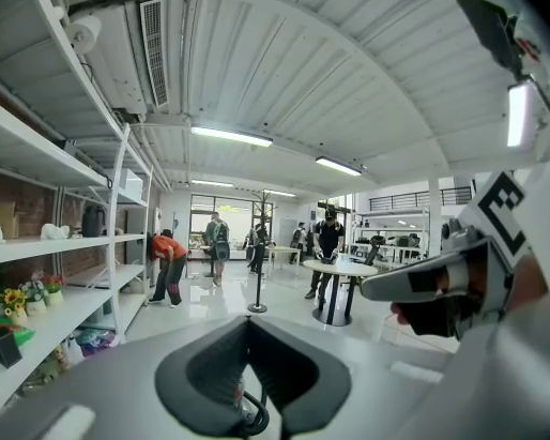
In this image, the depth of point (272, 180) is roughly 4.74 meters.
Point (161, 303) and point (217, 263) sit about 1.47 meters from each other.
The distance between the lens and point (238, 108) is 2.07 meters.
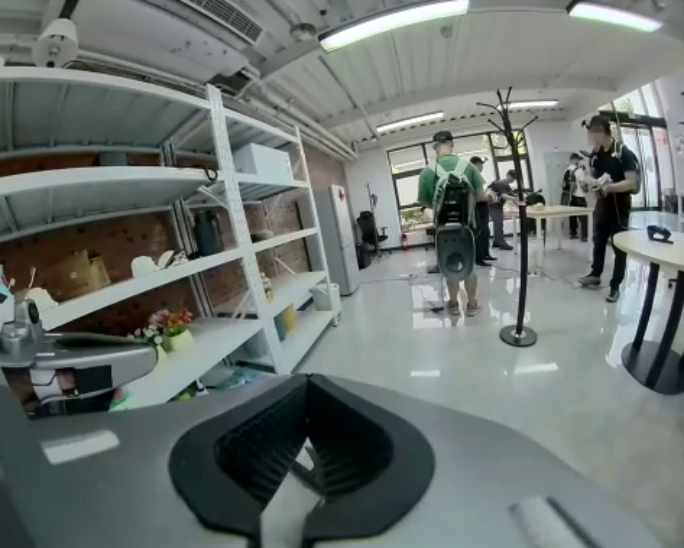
In this image, the depth of point (402, 201) is roughly 4.79 meters.
Point (133, 317) and point (321, 74) sit about 3.09 meters from each other.
The distance between the lens and point (321, 74) is 2.09 meters.
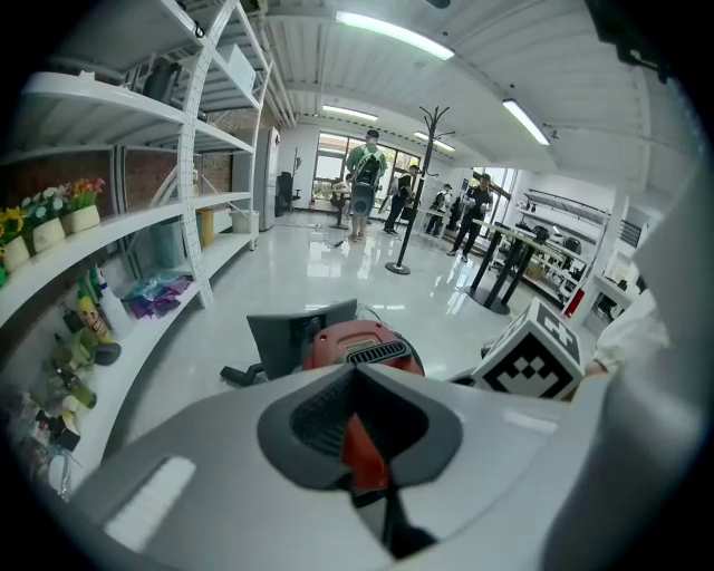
In this image, the depth of point (367, 294) is roughly 1.25 meters.
Point (238, 303) and point (252, 379) sit about 0.55 meters from each other.
The distance between the lens and point (201, 303) is 0.77 meters.
